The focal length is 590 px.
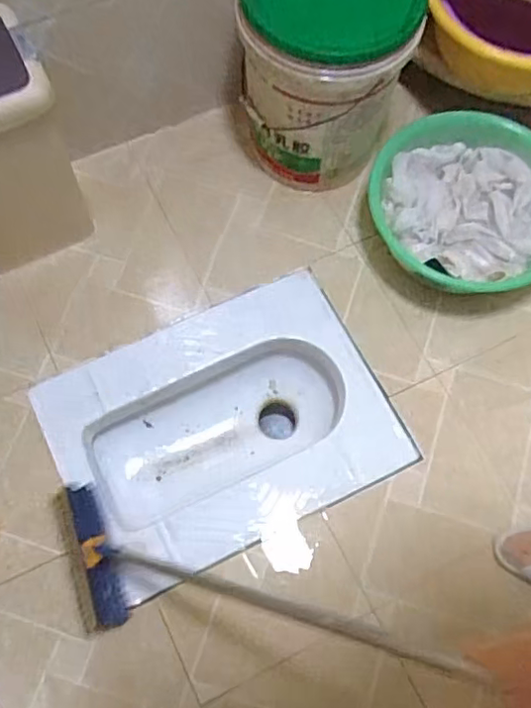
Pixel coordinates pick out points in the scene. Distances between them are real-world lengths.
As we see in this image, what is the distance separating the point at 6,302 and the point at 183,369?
0.354 m

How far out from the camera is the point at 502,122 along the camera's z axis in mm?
1122

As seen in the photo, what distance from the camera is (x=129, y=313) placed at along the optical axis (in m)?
1.101

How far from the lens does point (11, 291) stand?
1099 mm

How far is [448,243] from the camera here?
108.2 cm

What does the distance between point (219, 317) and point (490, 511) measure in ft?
1.883

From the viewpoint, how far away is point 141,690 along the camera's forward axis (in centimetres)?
83.5

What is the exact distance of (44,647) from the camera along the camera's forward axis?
859 mm

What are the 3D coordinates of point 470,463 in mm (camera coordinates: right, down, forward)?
(349, 193, 992)

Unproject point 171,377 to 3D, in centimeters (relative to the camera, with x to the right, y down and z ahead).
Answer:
(-16.7, 4.8, 104.6)

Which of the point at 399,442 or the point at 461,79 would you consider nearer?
the point at 399,442

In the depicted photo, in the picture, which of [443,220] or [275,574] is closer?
[275,574]

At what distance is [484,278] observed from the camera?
103.2 centimetres

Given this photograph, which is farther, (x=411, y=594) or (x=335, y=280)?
(x=335, y=280)

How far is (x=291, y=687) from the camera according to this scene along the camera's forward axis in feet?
2.748

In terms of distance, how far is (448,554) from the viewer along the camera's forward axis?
93.7 centimetres

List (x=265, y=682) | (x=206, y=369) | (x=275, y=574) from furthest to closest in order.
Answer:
(x=206, y=369), (x=275, y=574), (x=265, y=682)

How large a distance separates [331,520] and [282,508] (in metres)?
0.083

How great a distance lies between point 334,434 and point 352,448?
0.126 feet

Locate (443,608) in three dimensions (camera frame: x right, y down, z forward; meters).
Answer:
(0.286, 0.413, 0.907)

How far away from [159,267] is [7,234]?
26.2 centimetres

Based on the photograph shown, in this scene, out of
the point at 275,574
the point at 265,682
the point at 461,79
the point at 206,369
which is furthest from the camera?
the point at 461,79

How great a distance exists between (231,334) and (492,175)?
0.565 metres
